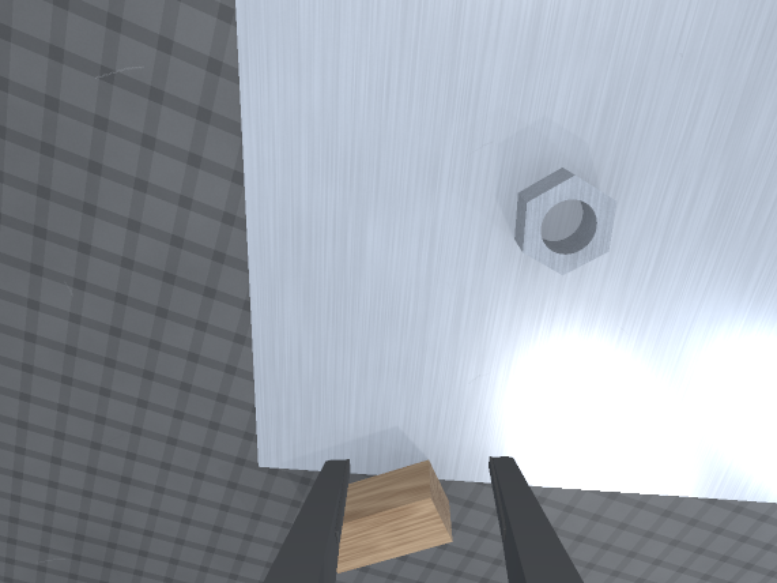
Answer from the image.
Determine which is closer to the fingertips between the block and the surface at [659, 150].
It's the block that's closer.
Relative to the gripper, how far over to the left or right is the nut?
Close to 0.076 m right.
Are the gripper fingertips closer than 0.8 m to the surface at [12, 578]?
Yes.
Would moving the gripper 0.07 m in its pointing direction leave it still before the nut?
Yes.
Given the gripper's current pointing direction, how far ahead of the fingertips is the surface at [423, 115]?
0.130 m ahead.
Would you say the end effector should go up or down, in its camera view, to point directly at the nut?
Move the hand up.
